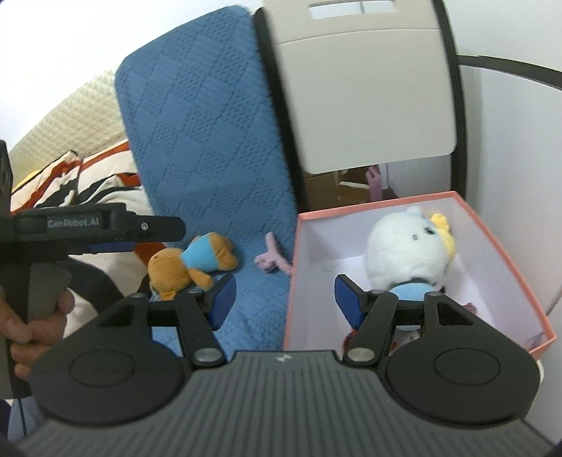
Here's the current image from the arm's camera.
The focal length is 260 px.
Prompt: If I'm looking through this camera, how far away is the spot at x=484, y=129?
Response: 39.4 cm or so.

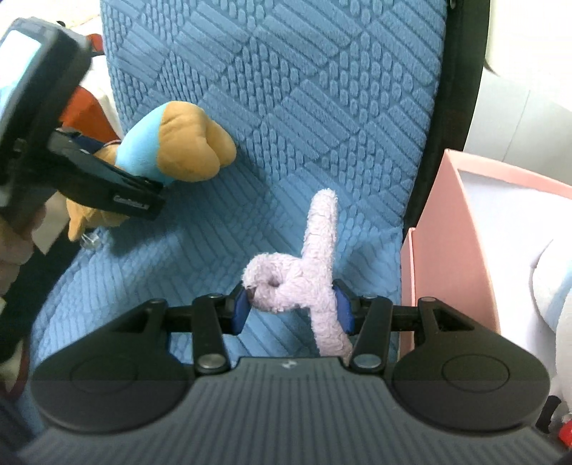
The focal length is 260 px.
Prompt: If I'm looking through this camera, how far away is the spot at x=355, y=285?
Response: 21.2 cm or so.

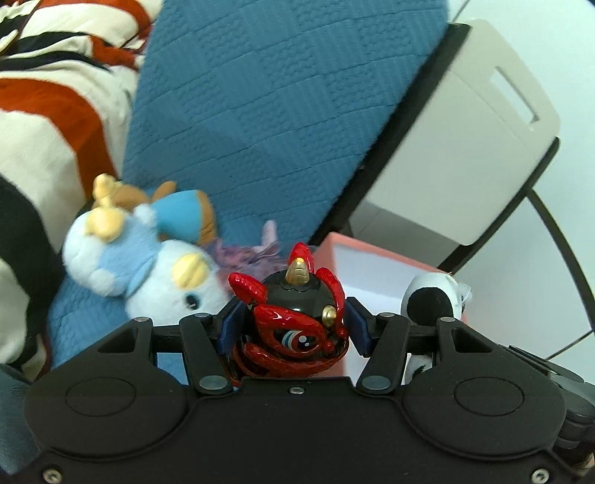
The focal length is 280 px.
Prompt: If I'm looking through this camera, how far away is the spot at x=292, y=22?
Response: 24.8 cm or so.

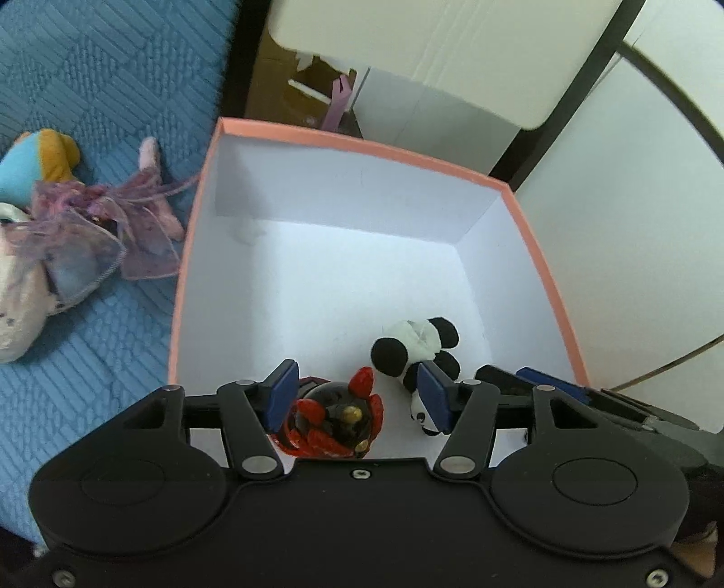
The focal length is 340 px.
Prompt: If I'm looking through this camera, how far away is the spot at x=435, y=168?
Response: 27.8 cm or so.

